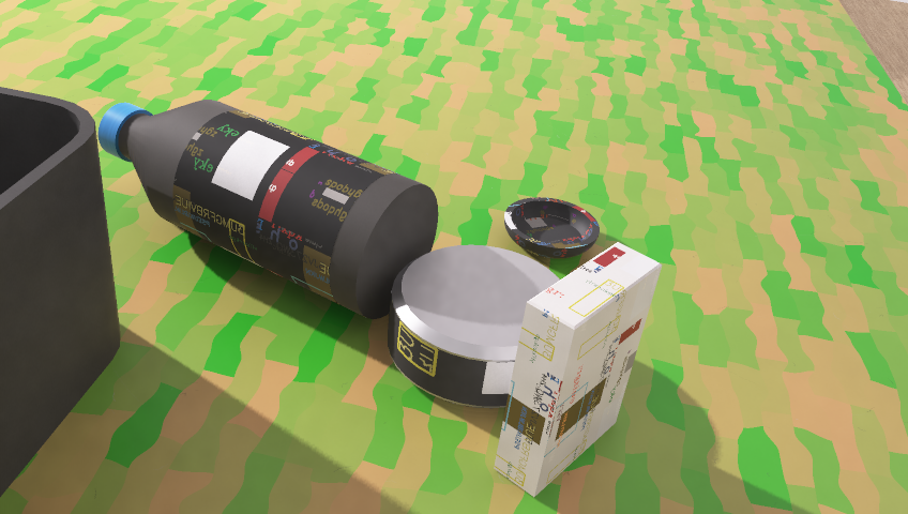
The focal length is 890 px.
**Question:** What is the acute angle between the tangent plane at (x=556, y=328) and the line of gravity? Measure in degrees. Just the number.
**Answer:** 0

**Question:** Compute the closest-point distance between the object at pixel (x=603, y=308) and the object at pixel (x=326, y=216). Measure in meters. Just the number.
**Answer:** 0.094

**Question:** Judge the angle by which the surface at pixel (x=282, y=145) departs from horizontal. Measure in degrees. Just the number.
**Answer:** 7

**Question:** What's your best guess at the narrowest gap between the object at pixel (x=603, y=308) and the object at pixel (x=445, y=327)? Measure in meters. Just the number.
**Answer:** 0.010

